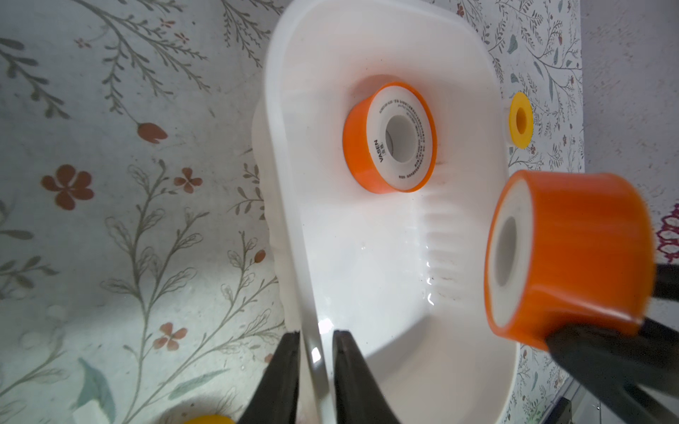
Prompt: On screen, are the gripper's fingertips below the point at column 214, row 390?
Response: No.

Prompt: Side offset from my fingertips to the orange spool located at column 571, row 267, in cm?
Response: Roughly 7.6 cm to the right.

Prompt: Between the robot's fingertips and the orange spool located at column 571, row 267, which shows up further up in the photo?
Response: In the photo, the orange spool located at column 571, row 267 appears further up.

